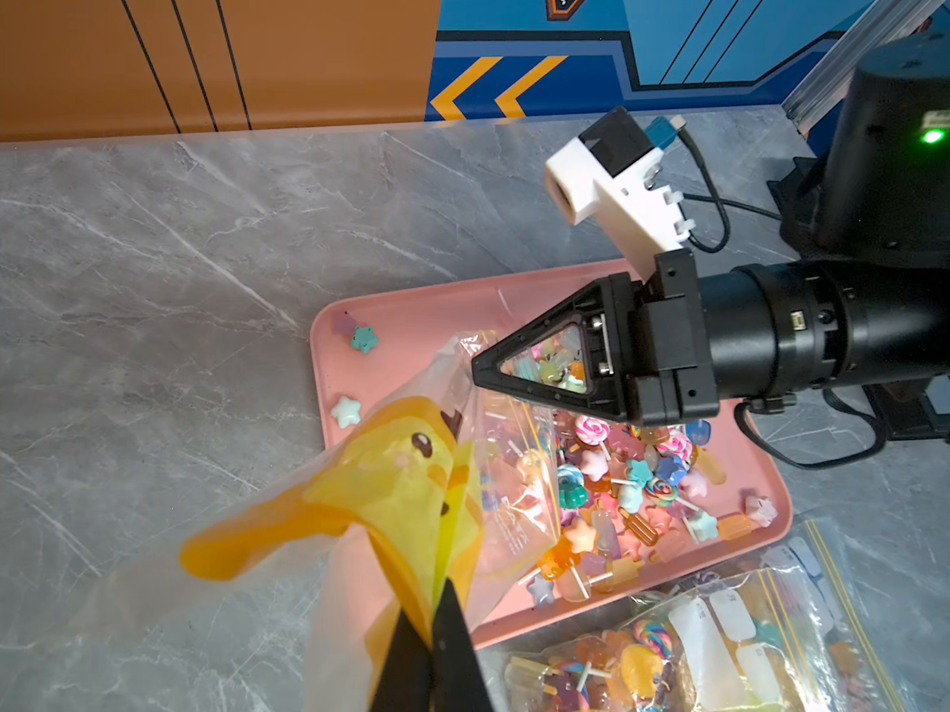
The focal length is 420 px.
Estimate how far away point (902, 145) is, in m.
0.138
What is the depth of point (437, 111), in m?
0.512
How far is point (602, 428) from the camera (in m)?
0.349
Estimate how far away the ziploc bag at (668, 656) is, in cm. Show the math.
Physical size ~ 18.7 cm
Opposite edges: (536, 656), (830, 656)
Size in the image = 830 - 536 = 294 px
Depth = focal length * physical size / size in the image = 420 * 18.7 / 294 = 26.7 cm
